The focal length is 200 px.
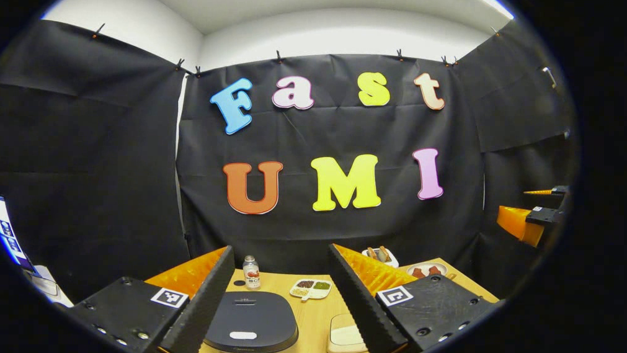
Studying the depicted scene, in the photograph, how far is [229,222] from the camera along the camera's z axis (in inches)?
34.65

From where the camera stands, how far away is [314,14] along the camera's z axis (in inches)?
48.05

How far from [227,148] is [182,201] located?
425 mm

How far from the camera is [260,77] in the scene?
3.316 feet

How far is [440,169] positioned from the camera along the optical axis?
2.926 feet

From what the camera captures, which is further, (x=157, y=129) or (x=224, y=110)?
(x=224, y=110)

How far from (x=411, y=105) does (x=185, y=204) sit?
1.363m

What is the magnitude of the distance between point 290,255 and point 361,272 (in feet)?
2.748

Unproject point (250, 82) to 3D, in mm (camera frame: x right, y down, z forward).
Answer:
(-353, -618, 988)

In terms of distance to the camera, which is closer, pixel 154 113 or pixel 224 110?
pixel 154 113

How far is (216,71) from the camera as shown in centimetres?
101.5

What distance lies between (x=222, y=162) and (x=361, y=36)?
1394mm

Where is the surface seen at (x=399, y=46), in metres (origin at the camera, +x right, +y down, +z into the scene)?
(0.658, -1.000, 1.017)

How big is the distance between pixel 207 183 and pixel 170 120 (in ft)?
1.574

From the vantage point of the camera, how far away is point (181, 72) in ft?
2.839

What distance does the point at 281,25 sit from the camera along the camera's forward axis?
4.133 feet

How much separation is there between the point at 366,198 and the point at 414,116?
54.9cm

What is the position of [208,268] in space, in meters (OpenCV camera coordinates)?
(-0.063, 0.068, 0.099)

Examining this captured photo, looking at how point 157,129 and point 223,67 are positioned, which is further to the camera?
point 223,67

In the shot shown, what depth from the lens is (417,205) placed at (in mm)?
873

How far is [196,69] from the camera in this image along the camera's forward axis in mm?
982

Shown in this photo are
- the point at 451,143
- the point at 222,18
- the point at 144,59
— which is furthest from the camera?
the point at 222,18

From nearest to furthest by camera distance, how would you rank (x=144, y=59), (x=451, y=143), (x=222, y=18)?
1. (x=144, y=59)
2. (x=451, y=143)
3. (x=222, y=18)
